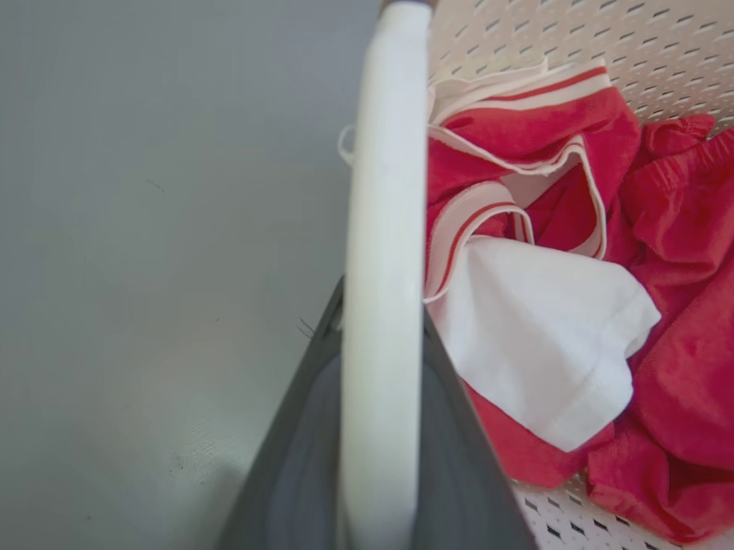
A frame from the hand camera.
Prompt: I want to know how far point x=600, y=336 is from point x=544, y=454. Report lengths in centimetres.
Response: 6 cm

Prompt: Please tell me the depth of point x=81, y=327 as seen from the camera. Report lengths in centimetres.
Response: 20 cm

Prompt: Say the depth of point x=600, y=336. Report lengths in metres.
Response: 0.15 m

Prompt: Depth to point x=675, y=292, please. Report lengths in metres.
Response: 0.15 m

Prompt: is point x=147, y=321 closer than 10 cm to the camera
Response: no

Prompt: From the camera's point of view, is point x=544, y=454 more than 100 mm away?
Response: yes

